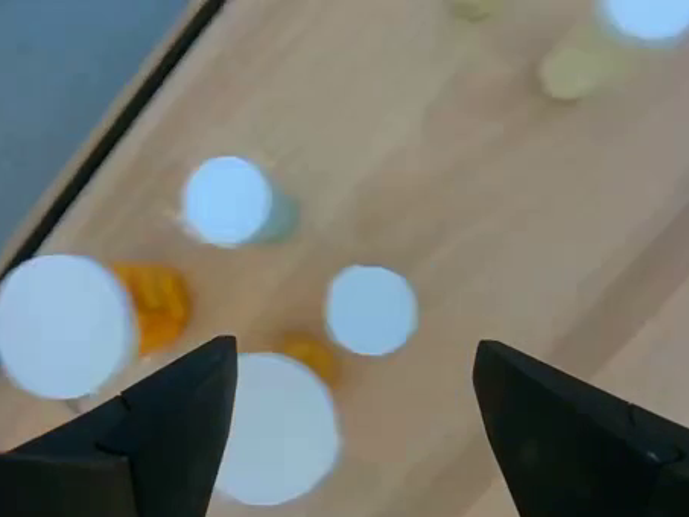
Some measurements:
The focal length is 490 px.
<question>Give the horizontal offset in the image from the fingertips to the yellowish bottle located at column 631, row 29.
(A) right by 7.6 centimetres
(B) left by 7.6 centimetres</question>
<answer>A</answer>
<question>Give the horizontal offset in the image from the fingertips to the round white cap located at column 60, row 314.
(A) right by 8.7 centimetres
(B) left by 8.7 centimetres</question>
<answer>B</answer>
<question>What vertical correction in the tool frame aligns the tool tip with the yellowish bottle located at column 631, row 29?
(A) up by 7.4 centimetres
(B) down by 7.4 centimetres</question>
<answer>A</answer>
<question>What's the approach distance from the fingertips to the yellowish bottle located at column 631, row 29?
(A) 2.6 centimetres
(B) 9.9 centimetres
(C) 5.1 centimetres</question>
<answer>C</answer>
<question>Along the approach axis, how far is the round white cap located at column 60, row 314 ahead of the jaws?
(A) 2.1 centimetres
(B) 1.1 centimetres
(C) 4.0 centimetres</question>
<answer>C</answer>
